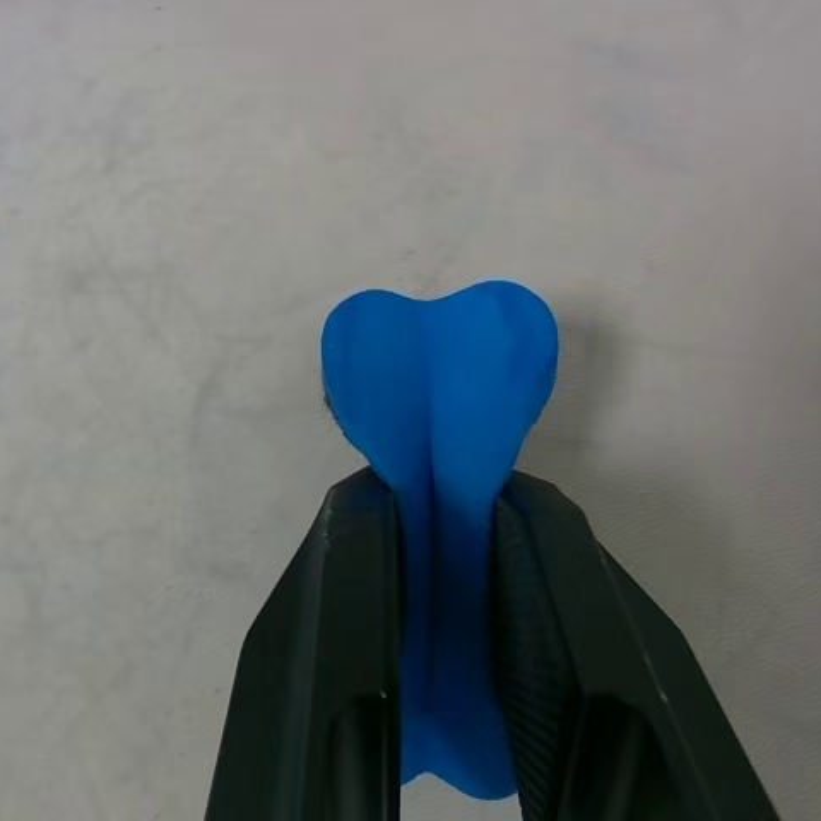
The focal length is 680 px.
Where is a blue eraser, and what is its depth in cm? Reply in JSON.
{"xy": [437, 383], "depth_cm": 9.1}
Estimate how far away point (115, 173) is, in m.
0.141
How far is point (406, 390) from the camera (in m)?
0.090
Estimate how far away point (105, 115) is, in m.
0.146
